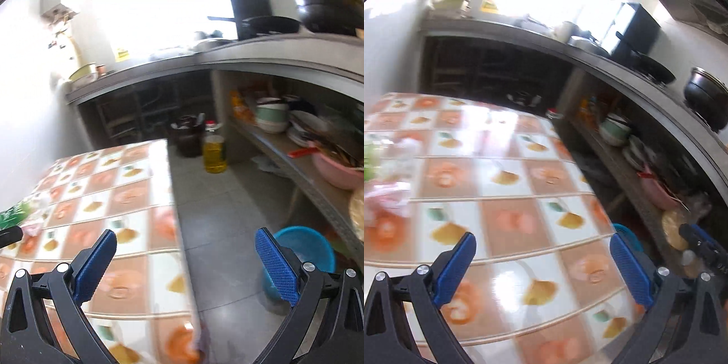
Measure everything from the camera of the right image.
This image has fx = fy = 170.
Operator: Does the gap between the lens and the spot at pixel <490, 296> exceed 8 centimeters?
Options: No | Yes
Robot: Yes
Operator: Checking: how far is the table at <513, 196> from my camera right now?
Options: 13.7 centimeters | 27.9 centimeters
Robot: 27.9 centimeters
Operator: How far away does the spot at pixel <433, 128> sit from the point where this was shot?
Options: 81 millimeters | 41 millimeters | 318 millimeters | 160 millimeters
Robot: 318 millimeters
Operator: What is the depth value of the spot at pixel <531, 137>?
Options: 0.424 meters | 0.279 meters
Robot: 0.424 meters
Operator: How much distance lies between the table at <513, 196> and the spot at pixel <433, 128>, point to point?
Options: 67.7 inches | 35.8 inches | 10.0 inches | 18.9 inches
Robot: 10.0 inches
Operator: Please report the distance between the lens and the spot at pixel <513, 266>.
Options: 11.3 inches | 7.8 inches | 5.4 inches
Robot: 7.8 inches
